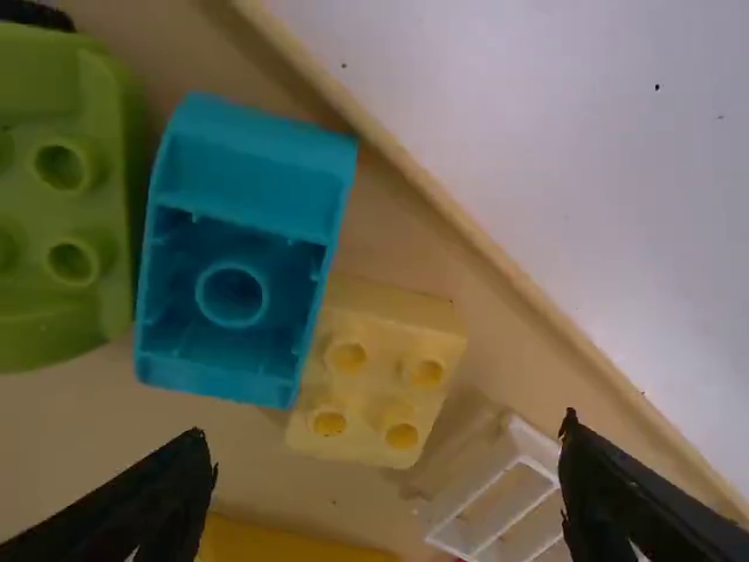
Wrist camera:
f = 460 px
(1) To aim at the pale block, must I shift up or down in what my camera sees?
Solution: up
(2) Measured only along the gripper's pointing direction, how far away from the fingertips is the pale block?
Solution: 0.8 cm
